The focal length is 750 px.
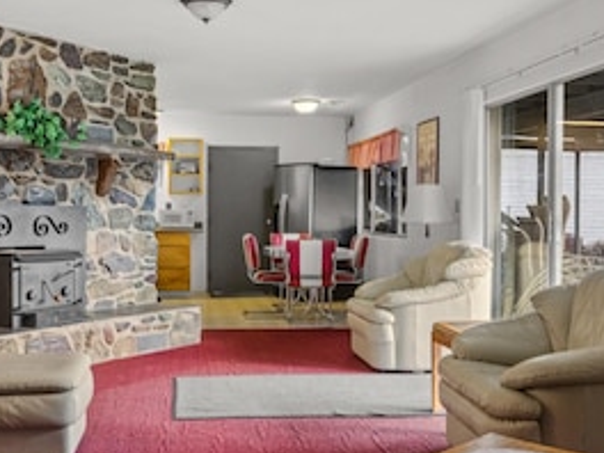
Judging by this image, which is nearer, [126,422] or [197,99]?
[126,422]

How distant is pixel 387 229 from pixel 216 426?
5156mm

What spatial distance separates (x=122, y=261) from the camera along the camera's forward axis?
6051 millimetres

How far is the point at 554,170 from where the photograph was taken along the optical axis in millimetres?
5089

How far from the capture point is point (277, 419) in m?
4.07

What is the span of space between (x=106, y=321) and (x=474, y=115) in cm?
328

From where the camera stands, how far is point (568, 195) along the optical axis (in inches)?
197

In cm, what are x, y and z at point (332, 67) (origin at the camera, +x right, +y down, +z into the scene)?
(27, -144, 679)

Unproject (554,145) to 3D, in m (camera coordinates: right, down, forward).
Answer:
(1.68, -0.54, 5.08)

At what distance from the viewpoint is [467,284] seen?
18.4ft

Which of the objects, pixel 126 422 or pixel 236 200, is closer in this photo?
pixel 126 422

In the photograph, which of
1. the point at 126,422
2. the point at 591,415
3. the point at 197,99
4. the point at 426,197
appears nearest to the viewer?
the point at 591,415

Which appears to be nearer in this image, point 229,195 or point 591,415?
point 591,415

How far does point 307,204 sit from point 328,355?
3.86 meters

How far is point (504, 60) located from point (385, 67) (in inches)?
57.4

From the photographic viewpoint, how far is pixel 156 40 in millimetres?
5575

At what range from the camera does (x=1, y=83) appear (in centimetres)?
516

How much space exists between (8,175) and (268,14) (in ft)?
7.11

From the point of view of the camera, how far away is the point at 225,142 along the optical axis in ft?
32.0

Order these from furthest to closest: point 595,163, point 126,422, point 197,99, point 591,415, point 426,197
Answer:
point 197,99 > point 426,197 > point 595,163 > point 126,422 > point 591,415

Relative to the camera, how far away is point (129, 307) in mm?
5985

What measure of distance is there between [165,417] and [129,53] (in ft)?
10.5

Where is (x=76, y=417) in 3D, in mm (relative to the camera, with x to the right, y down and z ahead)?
(-999, 843, 3247)
